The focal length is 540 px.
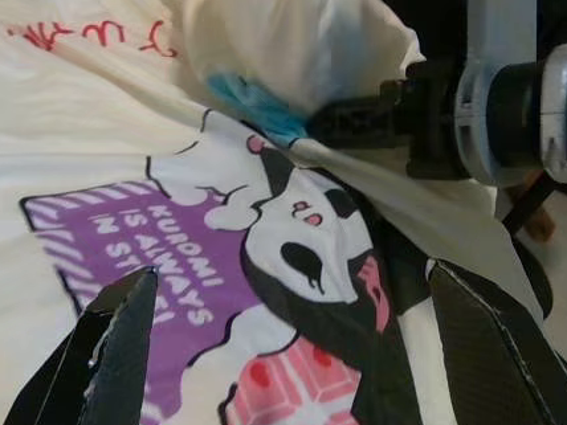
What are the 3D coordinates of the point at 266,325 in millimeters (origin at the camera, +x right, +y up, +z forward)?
(-7, -44, 216)

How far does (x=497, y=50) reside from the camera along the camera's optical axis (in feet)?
0.81

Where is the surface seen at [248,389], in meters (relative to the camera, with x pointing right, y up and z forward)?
(-0.013, -0.062, 0.192)

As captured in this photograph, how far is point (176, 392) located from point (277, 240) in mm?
93

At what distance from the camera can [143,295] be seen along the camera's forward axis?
0.346 feet

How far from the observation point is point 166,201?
0.26 meters

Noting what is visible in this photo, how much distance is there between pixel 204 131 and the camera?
31.3 centimetres

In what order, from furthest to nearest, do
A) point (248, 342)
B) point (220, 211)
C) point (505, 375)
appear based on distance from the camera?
point (220, 211)
point (248, 342)
point (505, 375)

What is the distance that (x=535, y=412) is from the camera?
7.5 cm

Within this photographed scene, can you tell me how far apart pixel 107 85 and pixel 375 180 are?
0.17 metres

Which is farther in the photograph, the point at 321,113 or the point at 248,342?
the point at 321,113

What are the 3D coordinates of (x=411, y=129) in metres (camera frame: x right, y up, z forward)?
(0.061, 0.040, 0.264)

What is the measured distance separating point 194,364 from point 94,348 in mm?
116

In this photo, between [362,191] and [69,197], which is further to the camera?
[362,191]

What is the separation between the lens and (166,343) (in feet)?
0.64

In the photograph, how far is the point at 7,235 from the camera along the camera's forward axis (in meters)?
0.22

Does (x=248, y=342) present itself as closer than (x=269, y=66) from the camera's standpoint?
Yes

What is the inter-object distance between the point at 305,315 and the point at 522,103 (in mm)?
125

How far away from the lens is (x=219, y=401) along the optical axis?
0.609 feet

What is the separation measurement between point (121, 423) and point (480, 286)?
0.07 meters

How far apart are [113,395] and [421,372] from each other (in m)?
0.20

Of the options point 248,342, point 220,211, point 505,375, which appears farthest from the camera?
point 220,211

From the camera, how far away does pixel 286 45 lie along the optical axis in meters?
0.28
